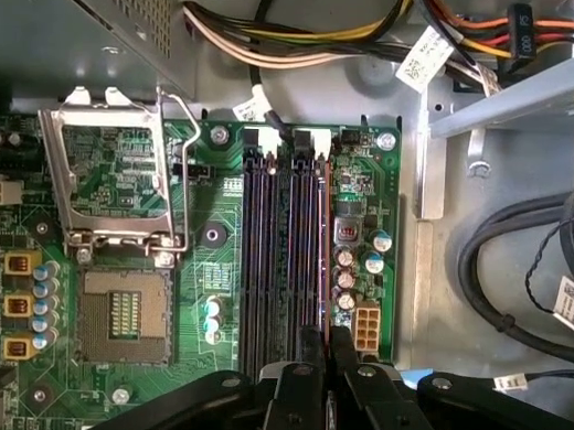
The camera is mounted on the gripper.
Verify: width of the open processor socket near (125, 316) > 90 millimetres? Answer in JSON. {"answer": false}
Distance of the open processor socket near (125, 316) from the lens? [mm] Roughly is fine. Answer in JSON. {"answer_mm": 190}
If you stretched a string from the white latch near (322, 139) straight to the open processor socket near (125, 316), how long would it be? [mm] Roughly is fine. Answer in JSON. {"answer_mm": 115}
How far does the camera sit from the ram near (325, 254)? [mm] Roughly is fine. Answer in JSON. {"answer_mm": 177}
